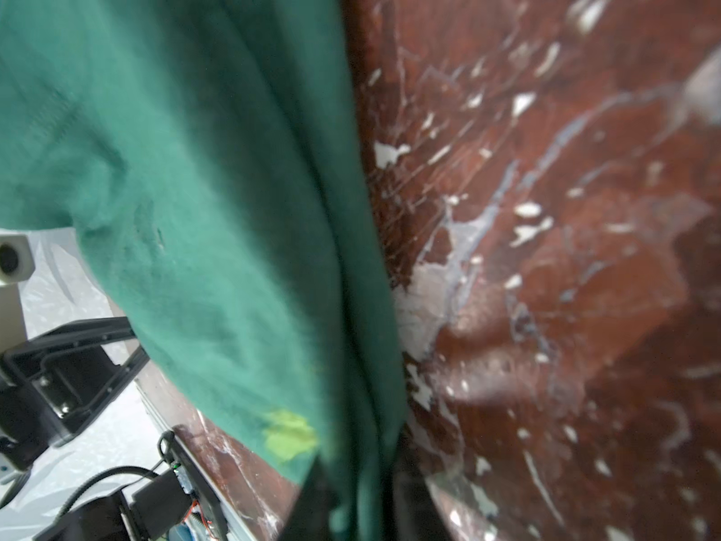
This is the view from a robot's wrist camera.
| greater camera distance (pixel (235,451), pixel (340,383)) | Pixel (235,451) |
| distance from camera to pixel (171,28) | 2.4 inches |
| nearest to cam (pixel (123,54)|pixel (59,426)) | Pixel (123,54) |
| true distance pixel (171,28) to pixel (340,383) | 3.3 inches |
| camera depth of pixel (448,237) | 2.6 inches |
